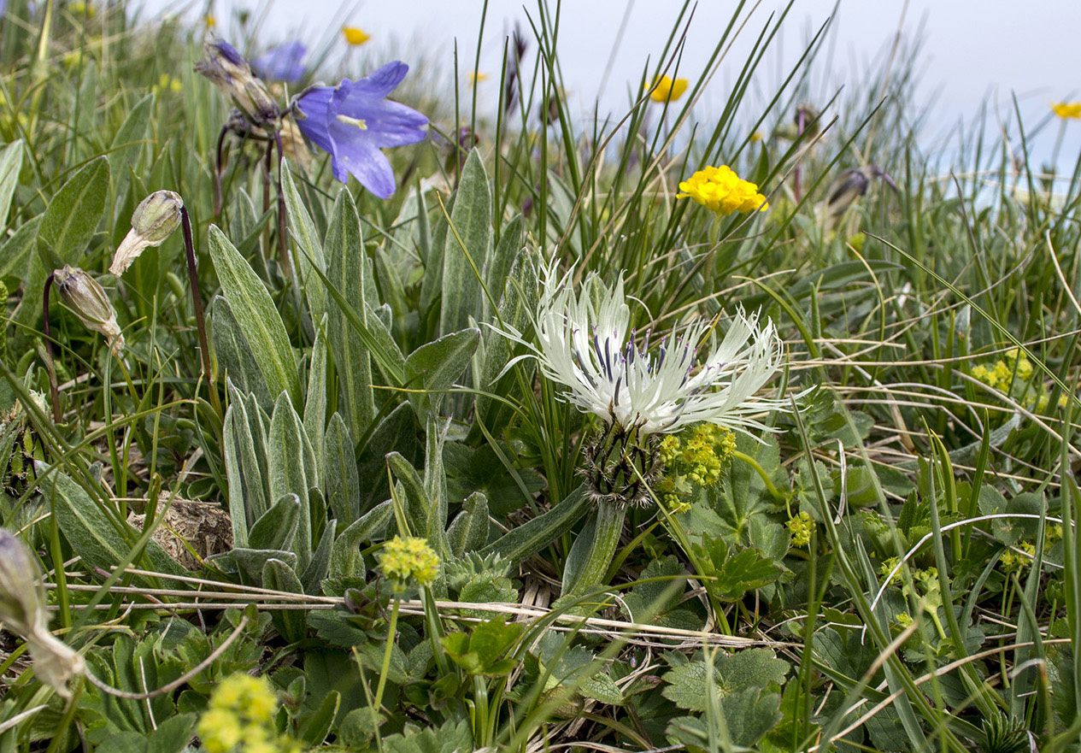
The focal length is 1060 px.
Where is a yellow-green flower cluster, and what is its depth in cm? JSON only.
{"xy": [1015, 379], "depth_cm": 31.5}
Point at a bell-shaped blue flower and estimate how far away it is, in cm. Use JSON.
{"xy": [361, 126], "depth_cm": 30.4}
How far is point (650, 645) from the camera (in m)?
0.223
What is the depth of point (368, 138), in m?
0.313
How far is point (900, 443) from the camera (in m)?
0.303
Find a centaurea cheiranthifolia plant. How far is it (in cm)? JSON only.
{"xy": [641, 395], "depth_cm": 21.4}
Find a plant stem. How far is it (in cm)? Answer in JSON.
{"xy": [198, 312], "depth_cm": 23.6}
